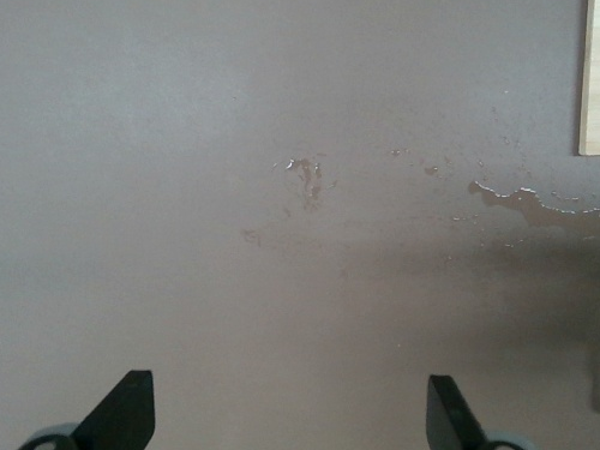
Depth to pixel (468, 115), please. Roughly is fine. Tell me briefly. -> The estimated depth of pixel (468, 115) from the camera is 55cm.
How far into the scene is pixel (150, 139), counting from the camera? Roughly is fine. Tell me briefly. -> Seen from the camera, pixel (150, 139) lies at a depth of 58cm.
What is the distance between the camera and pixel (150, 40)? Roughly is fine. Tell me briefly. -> In camera coordinates, pixel (150, 40) has a depth of 55cm.
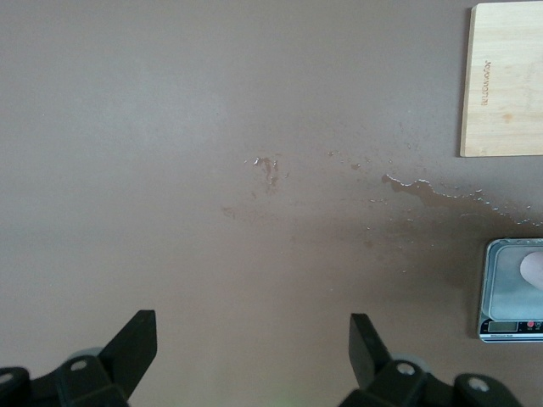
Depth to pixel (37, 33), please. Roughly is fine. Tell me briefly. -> The estimated depth of pixel (37, 33) from the camera is 54cm.
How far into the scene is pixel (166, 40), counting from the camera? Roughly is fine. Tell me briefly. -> Seen from the camera, pixel (166, 40) lies at a depth of 54cm.
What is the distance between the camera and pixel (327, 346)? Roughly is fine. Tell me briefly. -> In camera coordinates, pixel (327, 346) has a depth of 64cm.
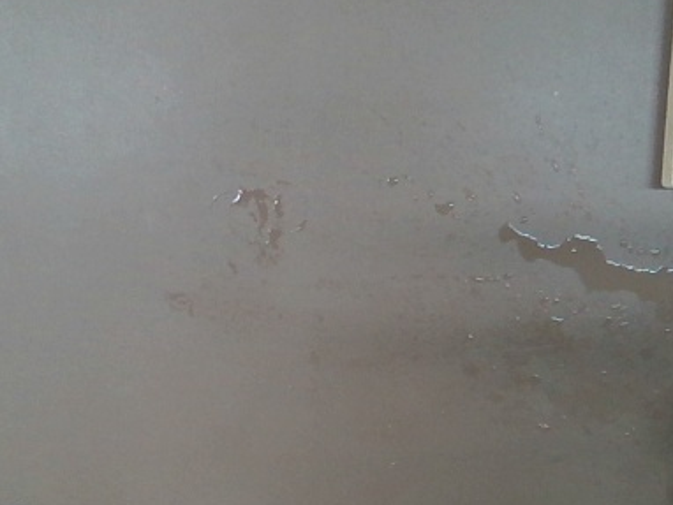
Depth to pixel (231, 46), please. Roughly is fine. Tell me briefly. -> The estimated depth of pixel (231, 46) from the camera is 56cm.
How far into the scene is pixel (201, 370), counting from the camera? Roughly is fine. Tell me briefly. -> Seen from the camera, pixel (201, 370) lies at a depth of 59cm.
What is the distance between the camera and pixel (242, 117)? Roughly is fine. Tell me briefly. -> In camera coordinates, pixel (242, 117) has a depth of 56cm.
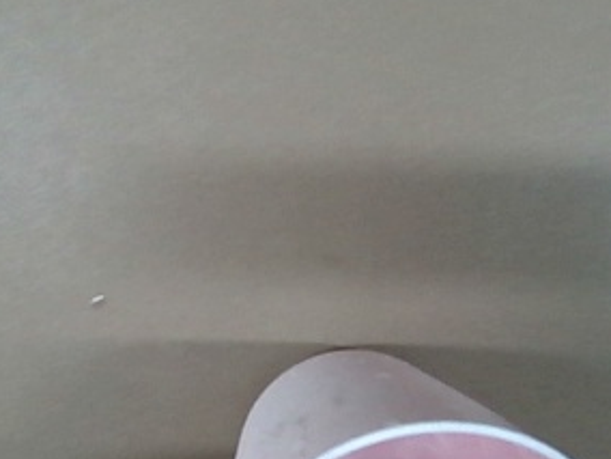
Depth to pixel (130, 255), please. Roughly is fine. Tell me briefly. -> The estimated depth of pixel (130, 255) from the camera is 21cm.
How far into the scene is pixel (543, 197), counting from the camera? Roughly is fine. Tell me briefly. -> Seen from the camera, pixel (543, 197) lies at a depth of 22cm.
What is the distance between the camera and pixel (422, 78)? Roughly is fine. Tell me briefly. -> In camera coordinates, pixel (422, 78) has a depth of 22cm.
